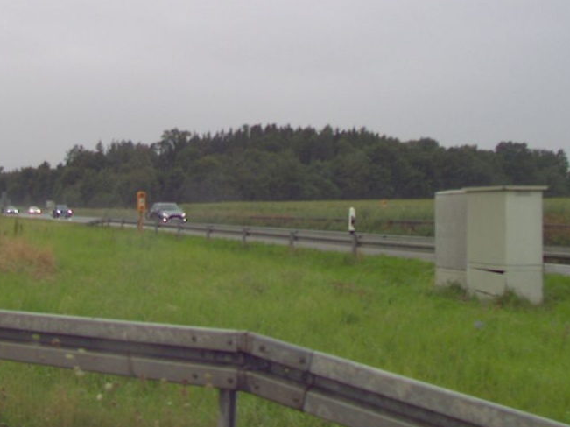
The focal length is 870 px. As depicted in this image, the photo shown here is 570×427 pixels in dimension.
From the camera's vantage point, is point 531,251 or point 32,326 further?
point 531,251

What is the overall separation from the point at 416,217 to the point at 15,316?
37.5 metres

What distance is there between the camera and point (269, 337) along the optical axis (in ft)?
29.3

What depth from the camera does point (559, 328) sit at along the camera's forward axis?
34.2 feet

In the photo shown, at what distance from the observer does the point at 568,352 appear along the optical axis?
828 centimetres

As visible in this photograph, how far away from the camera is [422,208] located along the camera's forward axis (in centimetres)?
4718

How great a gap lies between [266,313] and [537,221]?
4.96 metres

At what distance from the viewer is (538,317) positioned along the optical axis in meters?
11.7

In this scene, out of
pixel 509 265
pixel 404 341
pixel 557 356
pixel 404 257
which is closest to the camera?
pixel 557 356

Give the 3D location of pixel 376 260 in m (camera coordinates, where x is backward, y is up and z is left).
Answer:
(-21.71, -1.09, -2.08)

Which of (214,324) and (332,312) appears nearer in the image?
(214,324)

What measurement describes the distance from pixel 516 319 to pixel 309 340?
9.69 feet

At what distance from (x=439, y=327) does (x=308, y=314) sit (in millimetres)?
1475

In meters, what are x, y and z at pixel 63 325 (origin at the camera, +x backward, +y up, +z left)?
(-8.61, -1.11, 2.24)

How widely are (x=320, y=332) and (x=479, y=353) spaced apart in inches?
69.3

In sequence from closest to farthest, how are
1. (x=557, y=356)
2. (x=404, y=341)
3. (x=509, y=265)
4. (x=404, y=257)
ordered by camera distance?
(x=557, y=356) < (x=404, y=341) < (x=509, y=265) < (x=404, y=257)

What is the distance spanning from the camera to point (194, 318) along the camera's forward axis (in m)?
9.50

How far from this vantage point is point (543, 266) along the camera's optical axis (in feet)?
43.9

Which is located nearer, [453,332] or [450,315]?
[453,332]

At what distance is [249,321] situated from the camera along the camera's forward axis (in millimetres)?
9702

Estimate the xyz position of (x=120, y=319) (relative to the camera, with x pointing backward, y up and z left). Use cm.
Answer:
(-915, -110, 175)

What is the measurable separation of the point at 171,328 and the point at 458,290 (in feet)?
21.3

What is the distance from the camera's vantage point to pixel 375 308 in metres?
11.3
